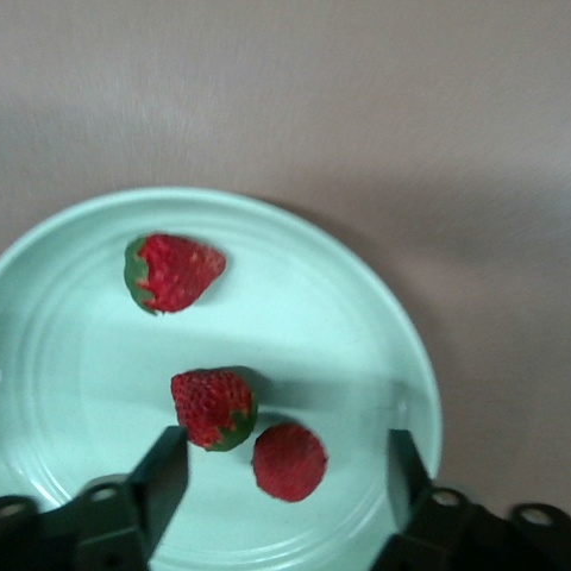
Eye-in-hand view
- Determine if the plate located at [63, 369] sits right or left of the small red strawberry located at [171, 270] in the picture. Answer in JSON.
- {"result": "left"}
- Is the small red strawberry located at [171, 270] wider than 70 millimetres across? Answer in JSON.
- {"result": false}
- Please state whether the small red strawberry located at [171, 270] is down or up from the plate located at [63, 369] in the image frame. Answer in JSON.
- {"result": "up"}
